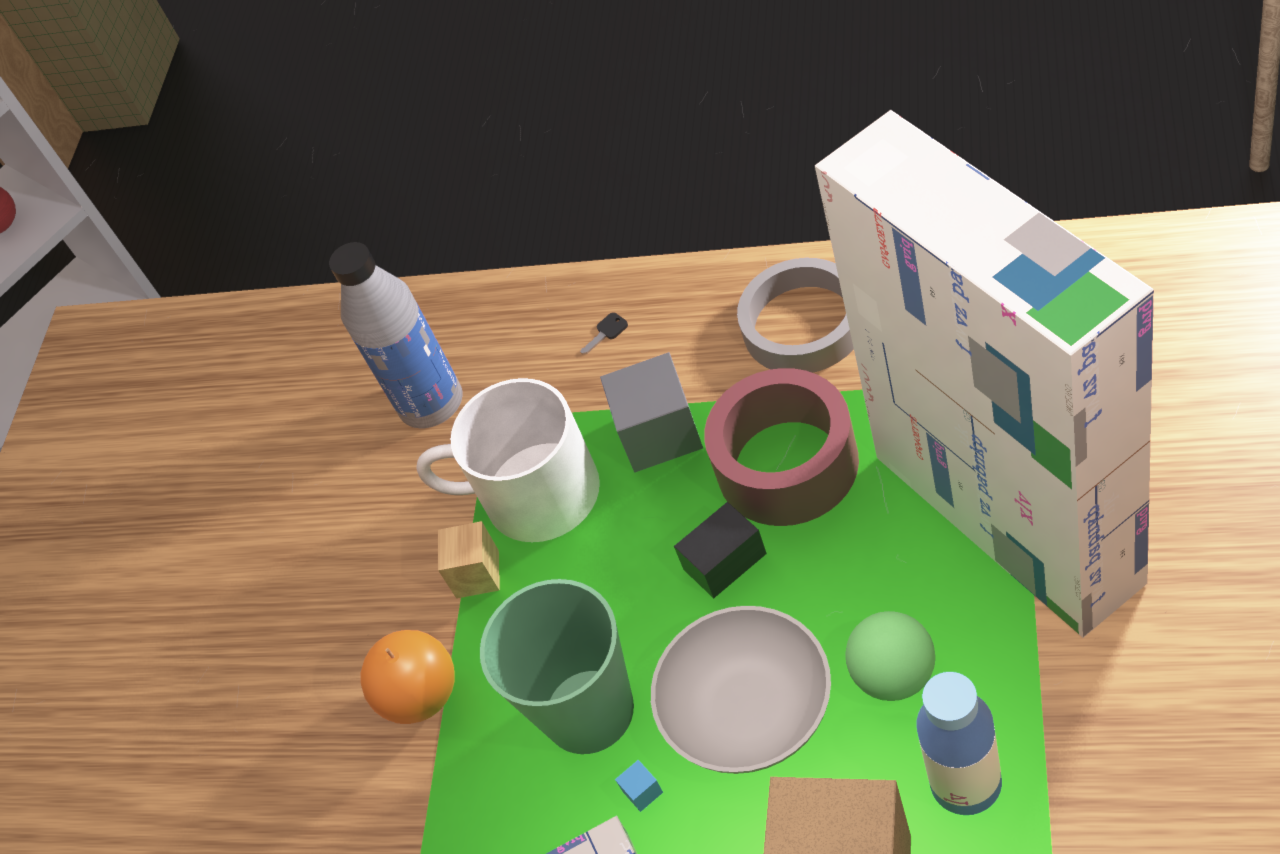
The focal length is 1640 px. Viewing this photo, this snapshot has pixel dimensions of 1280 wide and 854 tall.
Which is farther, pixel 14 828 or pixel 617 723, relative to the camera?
pixel 14 828

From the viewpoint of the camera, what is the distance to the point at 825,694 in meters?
1.037

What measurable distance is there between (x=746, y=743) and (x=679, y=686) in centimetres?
5.9

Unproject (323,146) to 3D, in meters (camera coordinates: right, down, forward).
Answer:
(-0.574, -0.508, 2.975)

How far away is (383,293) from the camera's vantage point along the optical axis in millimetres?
1182

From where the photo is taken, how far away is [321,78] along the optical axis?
10.141 feet

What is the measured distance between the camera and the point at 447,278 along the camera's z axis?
4.514 ft

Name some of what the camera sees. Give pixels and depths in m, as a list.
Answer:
- mug (513,446): 1.237 m
- cube (651,412): 1.172 m

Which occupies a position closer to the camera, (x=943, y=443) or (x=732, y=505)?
(x=943, y=443)

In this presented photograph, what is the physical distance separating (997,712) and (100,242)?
2090 mm

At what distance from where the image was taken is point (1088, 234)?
1.243 meters

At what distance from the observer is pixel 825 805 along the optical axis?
93.6 centimetres

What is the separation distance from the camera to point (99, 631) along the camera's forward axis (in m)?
1.245

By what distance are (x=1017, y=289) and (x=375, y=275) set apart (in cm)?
50.8

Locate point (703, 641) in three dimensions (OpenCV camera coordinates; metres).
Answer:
(0.042, 0.143, 1.096)

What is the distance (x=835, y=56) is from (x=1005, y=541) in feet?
6.160

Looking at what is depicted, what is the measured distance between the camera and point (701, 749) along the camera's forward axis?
105.8 centimetres
